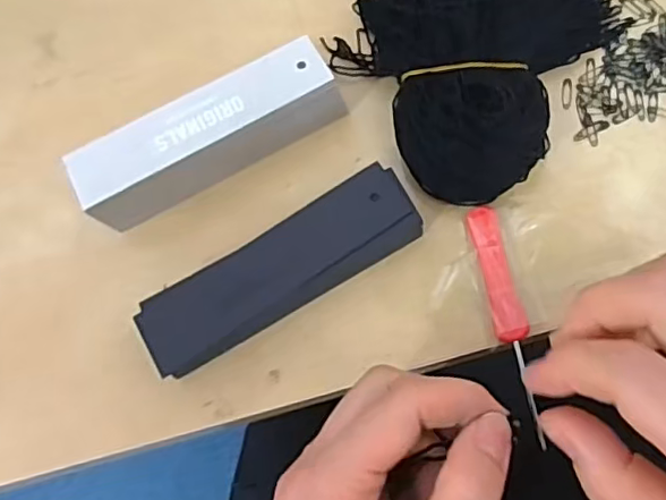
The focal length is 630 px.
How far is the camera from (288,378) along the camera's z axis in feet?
1.022

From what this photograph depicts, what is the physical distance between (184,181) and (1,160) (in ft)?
0.336

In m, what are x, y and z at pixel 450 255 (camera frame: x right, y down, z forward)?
(0.058, 0.003, 0.308)

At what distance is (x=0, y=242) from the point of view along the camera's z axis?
35.4 centimetres

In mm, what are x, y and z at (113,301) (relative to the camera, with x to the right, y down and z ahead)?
(-99, 21, 334)

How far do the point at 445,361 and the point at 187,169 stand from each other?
0.156 metres

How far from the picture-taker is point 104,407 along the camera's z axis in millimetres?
320

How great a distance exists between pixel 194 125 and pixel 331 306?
108mm

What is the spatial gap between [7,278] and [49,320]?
32 millimetres

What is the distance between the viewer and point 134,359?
1.065ft

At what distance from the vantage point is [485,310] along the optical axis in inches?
11.71

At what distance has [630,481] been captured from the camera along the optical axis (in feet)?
0.657

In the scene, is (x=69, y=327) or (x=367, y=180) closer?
(x=367, y=180)

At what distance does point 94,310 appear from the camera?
33.3 centimetres

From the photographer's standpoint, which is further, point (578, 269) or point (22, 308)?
point (22, 308)

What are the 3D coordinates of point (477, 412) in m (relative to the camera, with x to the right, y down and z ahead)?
(0.052, 0.057, 0.230)

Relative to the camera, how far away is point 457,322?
0.990 ft

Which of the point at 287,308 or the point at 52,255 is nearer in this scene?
the point at 287,308

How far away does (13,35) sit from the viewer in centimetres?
39.3

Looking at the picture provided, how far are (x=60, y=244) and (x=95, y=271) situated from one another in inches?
0.98

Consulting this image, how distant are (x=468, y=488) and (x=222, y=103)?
0.204 m
